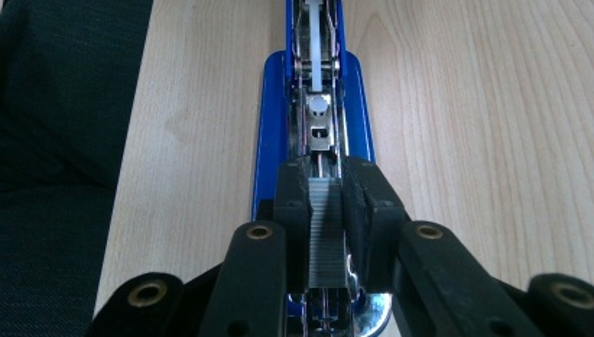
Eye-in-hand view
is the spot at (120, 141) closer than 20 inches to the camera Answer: Yep
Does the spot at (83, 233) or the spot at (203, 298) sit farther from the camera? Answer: The spot at (83, 233)
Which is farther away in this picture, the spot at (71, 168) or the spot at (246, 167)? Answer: The spot at (71, 168)
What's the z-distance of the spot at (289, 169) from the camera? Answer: 4 inches
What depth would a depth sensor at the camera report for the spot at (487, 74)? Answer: 7 inches
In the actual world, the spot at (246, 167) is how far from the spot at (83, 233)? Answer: 5 inches
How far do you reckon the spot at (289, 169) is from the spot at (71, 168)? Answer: 8 inches
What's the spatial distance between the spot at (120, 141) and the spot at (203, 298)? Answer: 8 inches
